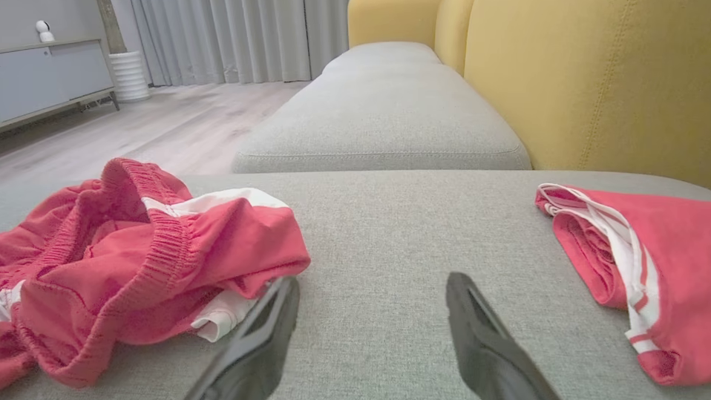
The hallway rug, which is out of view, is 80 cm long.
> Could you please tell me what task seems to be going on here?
A gripper appears to be handling or folding clothes on a sofa.
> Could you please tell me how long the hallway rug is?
80 cm
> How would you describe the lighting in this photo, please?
Bright, soft and even
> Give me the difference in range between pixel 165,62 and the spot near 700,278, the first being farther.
approx. 145.9in
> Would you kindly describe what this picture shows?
Two open gripper fingers reach over a grey sofa seat with a crumpled red and white garment on the left and a neater red and white one on the right, with yellow backrests, curtains and a low cabinet behind.
